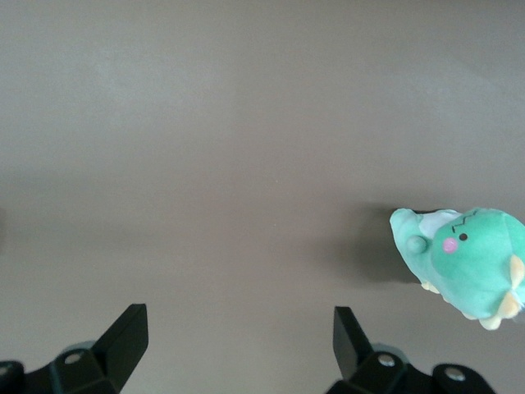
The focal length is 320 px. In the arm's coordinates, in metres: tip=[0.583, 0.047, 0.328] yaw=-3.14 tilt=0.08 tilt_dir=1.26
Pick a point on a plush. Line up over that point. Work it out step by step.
Plush: at (467, 263)
Where the gripper would land: (260, 196)
Error right in the picture ≈ 0.225 m
Error up in the picture ≈ -0.043 m
Picture right, in the arm's axes = (cos(yaw), sin(yaw)) = (cos(-3.14), sin(-3.14)) = (-1.000, -0.002)
Picture up, in the arm's axes = (-sin(yaw), cos(yaw)) = (0.002, -1.000)
Move = error right · picture right + error up · picture up = 0.225 · (-1.000, -0.002) + (-0.043) · (0.002, -1.000) = (-0.225, 0.043) m
New position = tip + move = (0.583, 0.047) + (-0.225, 0.043) = (0.358, 0.090) m
Length of the move = √((-0.225)² + 0.043²) = 0.229 m
Already lined up (within 0.02 m)? 0.229 ≥ 0.02, so no
